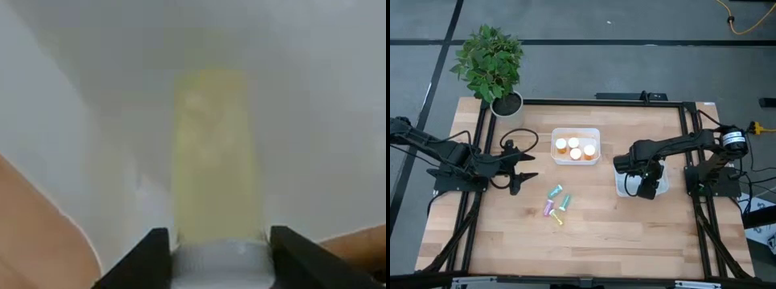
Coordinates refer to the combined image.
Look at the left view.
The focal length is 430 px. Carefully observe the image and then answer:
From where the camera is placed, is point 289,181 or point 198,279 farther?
point 289,181

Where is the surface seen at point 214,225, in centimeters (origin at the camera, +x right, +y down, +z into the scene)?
(0.5, 1.9, 9.8)

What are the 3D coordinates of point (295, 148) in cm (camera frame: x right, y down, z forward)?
(4.0, 0.2, 16.9)

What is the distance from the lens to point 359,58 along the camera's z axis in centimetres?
14.5

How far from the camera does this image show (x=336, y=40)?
5.54 inches

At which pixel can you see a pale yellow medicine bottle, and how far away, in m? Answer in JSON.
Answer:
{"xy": [218, 152], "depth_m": 0.114}

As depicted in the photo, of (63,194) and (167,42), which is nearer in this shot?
(167,42)

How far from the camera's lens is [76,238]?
20.5cm

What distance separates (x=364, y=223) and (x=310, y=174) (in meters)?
0.046

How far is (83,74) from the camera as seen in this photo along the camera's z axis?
0.145 m

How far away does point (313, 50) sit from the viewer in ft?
0.468

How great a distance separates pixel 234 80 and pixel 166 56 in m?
0.024

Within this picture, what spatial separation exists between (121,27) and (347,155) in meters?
0.101

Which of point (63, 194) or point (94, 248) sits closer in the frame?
point (63, 194)

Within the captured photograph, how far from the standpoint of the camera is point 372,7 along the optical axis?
13.4 cm

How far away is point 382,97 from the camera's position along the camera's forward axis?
0.509 feet

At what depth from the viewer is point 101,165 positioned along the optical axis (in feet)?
0.569
